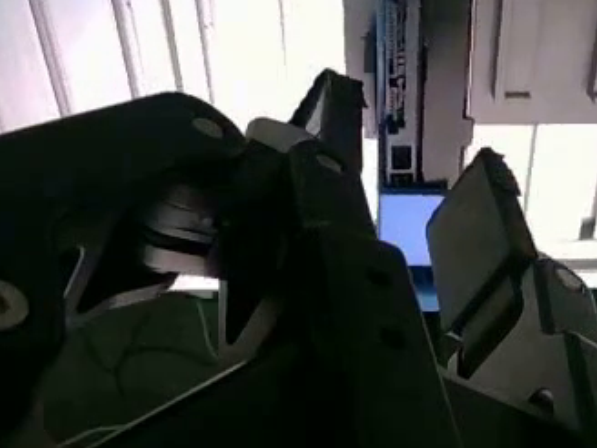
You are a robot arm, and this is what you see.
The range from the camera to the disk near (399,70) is 18.7 cm.
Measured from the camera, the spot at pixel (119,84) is 37.3 cm away.
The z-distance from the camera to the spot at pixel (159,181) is 9.7 cm.
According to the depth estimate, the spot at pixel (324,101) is 13.6 cm from the camera.
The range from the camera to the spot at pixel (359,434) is 6.7 cm.
